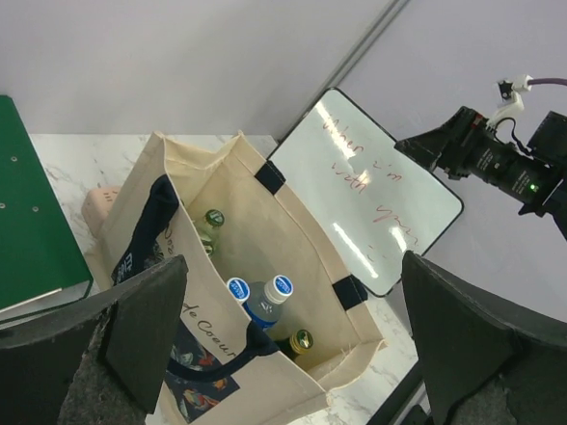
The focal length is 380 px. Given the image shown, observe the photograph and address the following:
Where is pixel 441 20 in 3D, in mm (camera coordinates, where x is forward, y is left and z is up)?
(821, -349, 425)

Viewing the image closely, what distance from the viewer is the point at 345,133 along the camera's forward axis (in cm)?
83.9

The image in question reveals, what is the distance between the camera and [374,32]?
2.965ft

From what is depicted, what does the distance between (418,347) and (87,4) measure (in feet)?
1.96

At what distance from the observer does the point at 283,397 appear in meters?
0.37

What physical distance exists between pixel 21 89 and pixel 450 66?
32.01 inches

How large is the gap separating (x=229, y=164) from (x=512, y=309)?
467 millimetres

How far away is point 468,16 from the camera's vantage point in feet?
2.58

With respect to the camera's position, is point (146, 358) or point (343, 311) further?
point (343, 311)

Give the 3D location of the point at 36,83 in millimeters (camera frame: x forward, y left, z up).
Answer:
(570, 368, 192)

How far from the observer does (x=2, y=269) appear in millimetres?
435

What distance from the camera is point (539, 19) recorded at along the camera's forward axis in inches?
28.04

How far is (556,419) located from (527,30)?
88.8 cm

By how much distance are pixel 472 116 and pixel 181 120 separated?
1.900 ft

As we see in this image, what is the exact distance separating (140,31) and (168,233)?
354 millimetres

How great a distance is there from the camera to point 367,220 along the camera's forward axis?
855 mm

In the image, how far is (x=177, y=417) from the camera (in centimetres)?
48.9

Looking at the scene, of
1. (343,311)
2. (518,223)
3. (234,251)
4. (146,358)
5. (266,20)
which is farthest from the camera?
(518,223)

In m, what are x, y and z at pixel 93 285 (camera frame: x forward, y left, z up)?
(0.537, 0.268, -0.103)

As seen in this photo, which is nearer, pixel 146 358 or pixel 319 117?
pixel 146 358

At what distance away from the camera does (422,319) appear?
12.1 centimetres

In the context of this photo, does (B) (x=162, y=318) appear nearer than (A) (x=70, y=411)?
No

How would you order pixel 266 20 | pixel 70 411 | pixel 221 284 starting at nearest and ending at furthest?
pixel 70 411
pixel 221 284
pixel 266 20
